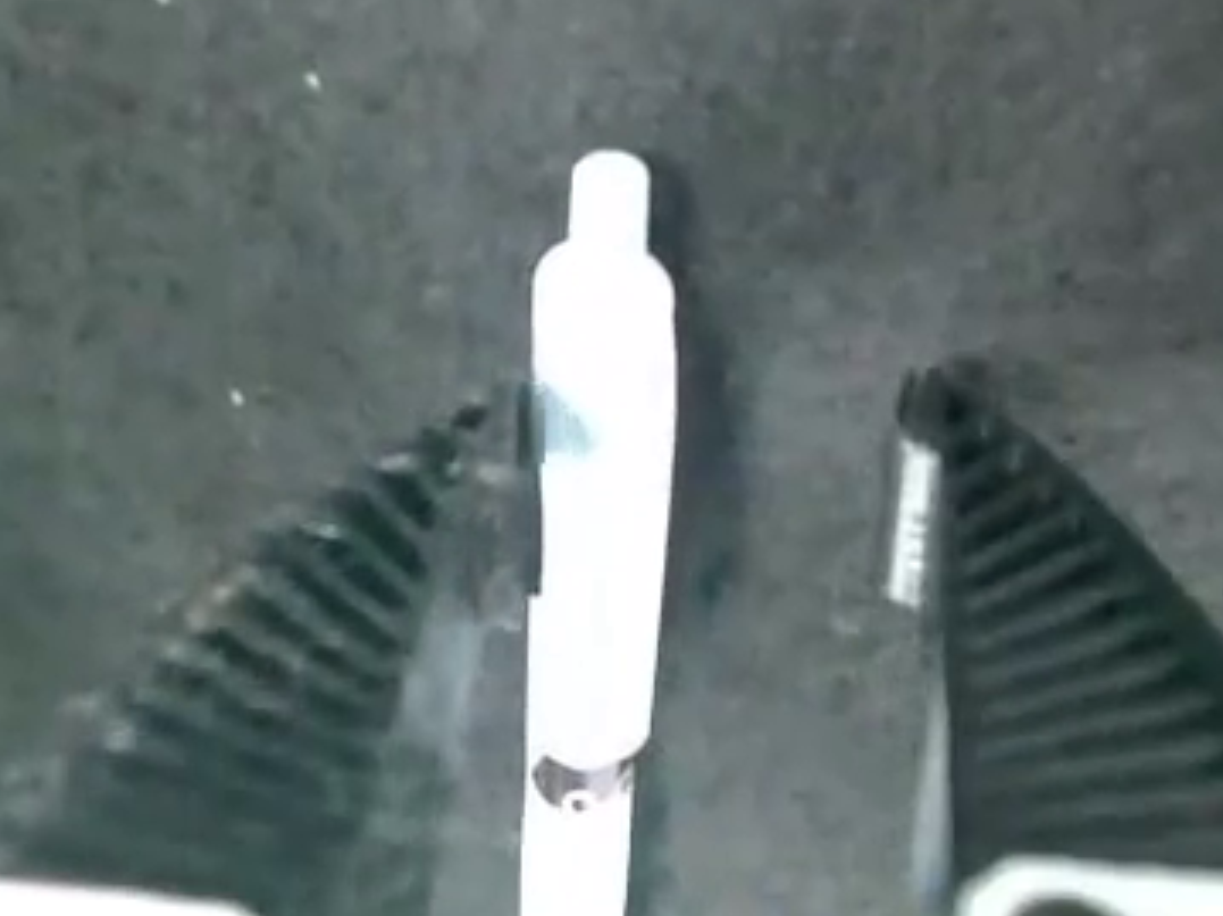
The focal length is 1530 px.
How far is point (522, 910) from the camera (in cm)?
16.9
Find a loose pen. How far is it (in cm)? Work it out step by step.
Pixel: (604, 519)
Opposite edges: (529, 605), (662, 608)
Size in pixels = √((662 − 529)² + (608 − 605)²) = 133 px
Actual size ≈ 1.2 cm
Depth = focal length × actual size / size in pixels = 1530 × 1.2 / 133 = 13.8 cm
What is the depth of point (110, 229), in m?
0.12
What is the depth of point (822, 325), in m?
0.13
